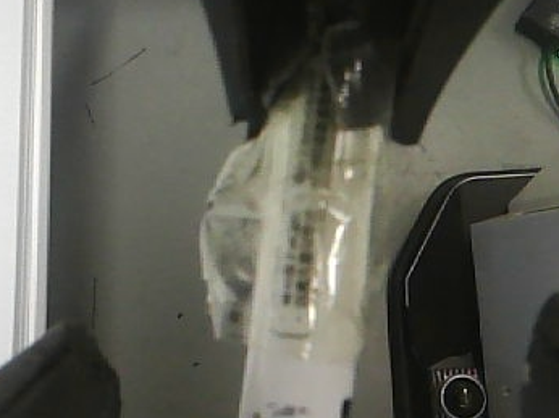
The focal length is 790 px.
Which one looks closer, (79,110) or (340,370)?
(340,370)

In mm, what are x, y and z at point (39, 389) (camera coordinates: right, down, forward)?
(-27, 20, 92)

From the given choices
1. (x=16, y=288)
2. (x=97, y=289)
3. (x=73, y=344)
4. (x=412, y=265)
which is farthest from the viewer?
(x=97, y=289)

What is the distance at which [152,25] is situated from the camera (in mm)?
1045

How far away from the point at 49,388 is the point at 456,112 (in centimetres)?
95.4

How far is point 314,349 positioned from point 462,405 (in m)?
0.722

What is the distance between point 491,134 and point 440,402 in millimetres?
361

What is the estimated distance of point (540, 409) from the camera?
0.110 meters

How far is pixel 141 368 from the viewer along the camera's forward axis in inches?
37.03

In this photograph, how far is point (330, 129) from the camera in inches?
4.79

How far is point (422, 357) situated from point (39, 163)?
1.891ft

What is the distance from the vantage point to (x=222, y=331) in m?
0.135

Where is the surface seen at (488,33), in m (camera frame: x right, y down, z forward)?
(0.272, -0.229, 1.023)

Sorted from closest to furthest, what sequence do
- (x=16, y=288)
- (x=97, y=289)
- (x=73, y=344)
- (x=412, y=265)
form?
(x=73, y=344)
(x=16, y=288)
(x=412, y=265)
(x=97, y=289)

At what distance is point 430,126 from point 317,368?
0.911 m

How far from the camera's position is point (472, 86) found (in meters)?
1.008

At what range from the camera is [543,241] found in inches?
26.72

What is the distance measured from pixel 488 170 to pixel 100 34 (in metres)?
0.525

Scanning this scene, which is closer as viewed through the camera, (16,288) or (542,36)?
(16,288)

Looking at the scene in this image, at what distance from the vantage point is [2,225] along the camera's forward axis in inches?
15.16

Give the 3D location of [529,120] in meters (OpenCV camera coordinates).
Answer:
(0.315, -0.112, 0.992)

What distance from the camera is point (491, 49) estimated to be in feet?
3.337

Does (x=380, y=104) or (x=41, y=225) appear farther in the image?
(x=41, y=225)
